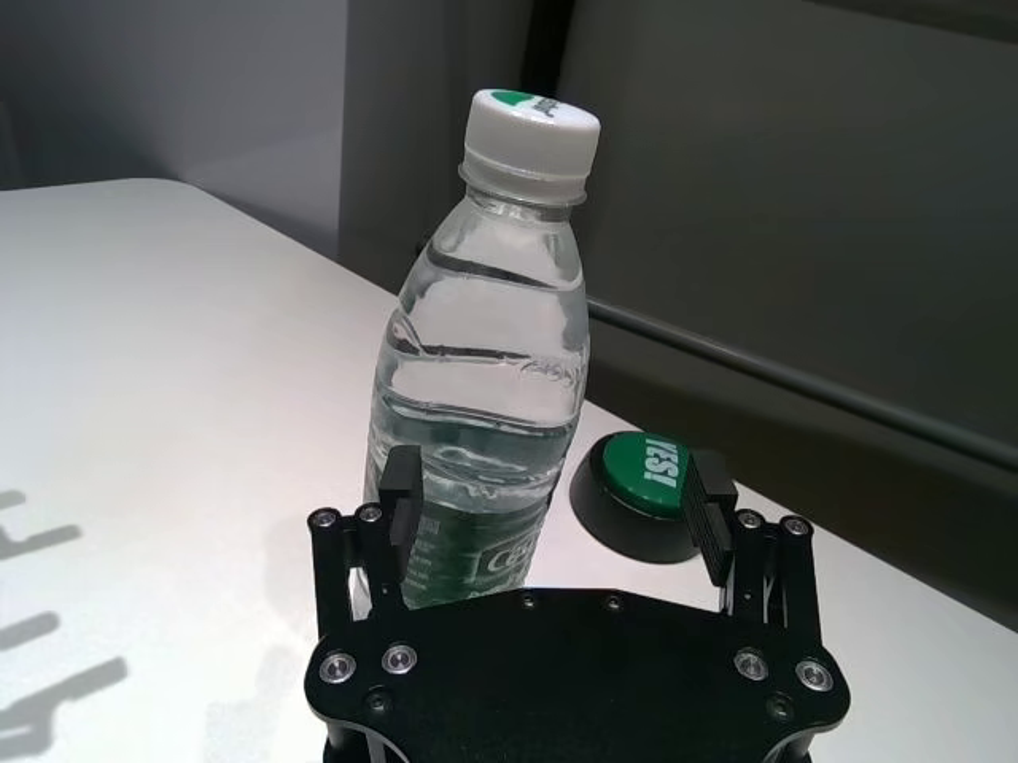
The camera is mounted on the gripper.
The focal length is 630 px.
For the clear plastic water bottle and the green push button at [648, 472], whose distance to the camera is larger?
the green push button
